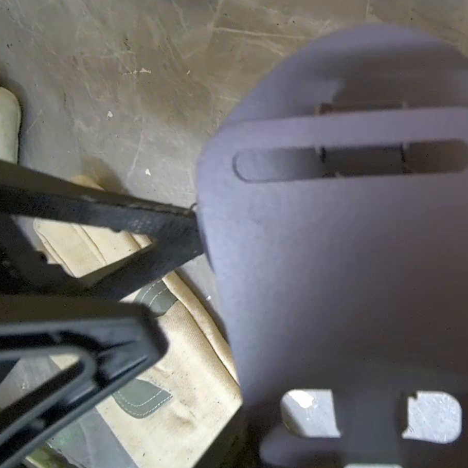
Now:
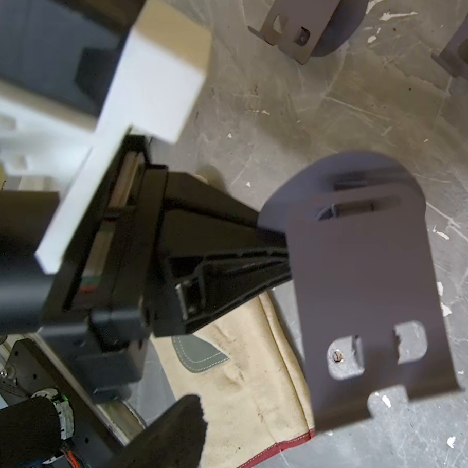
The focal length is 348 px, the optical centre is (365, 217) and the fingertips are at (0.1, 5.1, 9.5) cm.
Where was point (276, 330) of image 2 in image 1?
[219, 346]
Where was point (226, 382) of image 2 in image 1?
[178, 423]
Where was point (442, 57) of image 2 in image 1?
out of view
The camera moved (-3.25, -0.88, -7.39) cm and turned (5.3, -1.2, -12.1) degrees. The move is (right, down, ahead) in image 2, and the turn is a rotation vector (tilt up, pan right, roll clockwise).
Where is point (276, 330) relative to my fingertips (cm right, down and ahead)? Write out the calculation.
In image 1: (219, 346)
Lens distortion: small
Without the rotation = (219, 346) rotated by (-5.3, 1.2, 12.1) degrees = (195, 348)
Disparity in x = 195 - 276 = -81 px
Pixels from centre = 195 - 365 = -170 px
Depth = (focal length * move right - pixels from centre * move ahead) / disparity = (348 * (-3.25) - (-170) * (-7.39)) / (-81) = (-1131 - 1256.3) / (-81) = -2387.3 / (-81) = 29.5 cm
Right of the camera ~ -7.6 cm
Down from the camera ~ 9.0 cm
Offset = (right, down, depth) - fingertips = (-7.6, 9.0, 29.5) - (0.1, 5.1, 9.5) = (-7.7, 3.9, 20.0) cm
Between the fingers? no
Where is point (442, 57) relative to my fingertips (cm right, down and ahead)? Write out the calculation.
In image 1: out of view, so can't triangulate
Depth ~ 25.7 cm
Right of the camera ~ 5.7 cm
Down from the camera ~ -11.0 cm
Offset = (right, down, depth) - fingertips = (5.7, -11.0, 25.7) - (0.1, 5.1, 9.5) = (5.6, -16.1, 16.2) cm
Between the fingers? no
